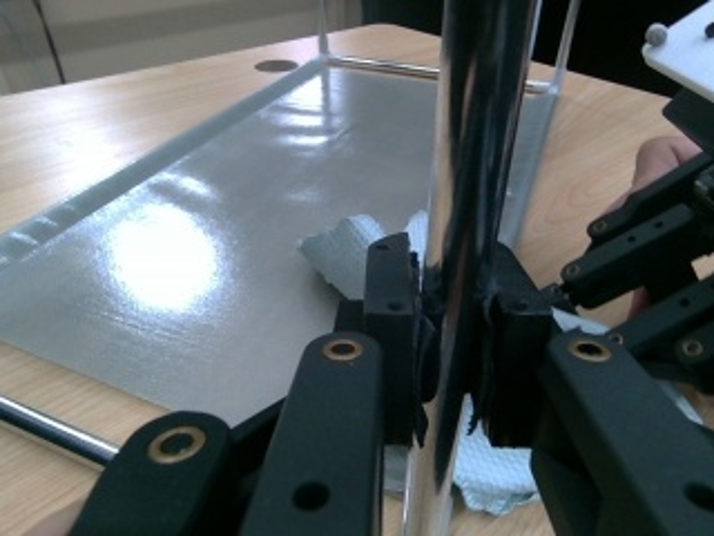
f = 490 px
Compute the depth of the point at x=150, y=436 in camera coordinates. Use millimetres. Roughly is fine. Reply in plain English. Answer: It's 61 mm away.
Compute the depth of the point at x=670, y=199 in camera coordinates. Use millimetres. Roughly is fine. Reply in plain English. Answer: It's 168 mm away.
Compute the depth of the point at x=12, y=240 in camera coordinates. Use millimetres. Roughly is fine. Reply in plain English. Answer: It's 290 mm away.
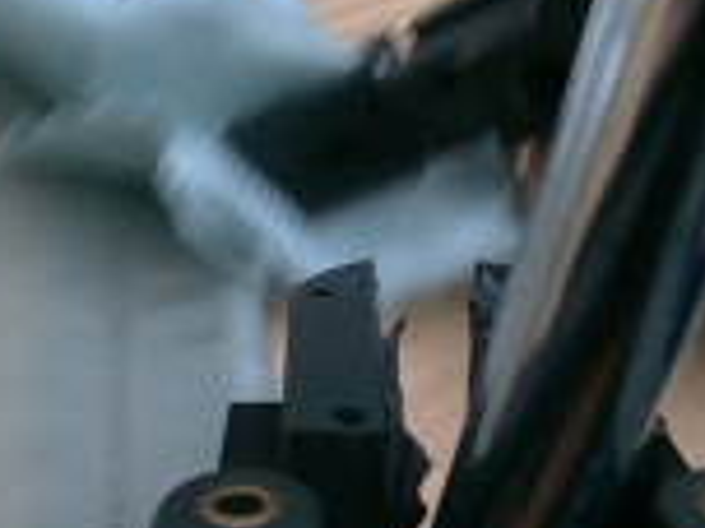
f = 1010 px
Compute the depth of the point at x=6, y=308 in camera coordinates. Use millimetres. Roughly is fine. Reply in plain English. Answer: It's 194 mm away.
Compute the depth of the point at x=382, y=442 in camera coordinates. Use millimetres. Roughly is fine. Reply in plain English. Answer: It's 79 mm away.
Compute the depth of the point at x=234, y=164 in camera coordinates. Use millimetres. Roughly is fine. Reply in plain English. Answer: It's 212 mm away.
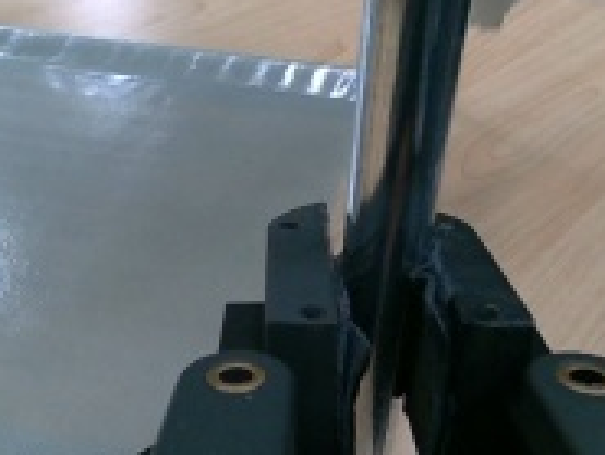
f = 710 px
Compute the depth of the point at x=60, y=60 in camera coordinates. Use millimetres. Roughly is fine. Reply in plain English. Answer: It's 368 mm away.
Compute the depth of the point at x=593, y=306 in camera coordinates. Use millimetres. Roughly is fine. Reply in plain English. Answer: It's 232 mm away.
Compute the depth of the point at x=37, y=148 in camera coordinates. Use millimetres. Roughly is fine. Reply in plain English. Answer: It's 296 mm away.
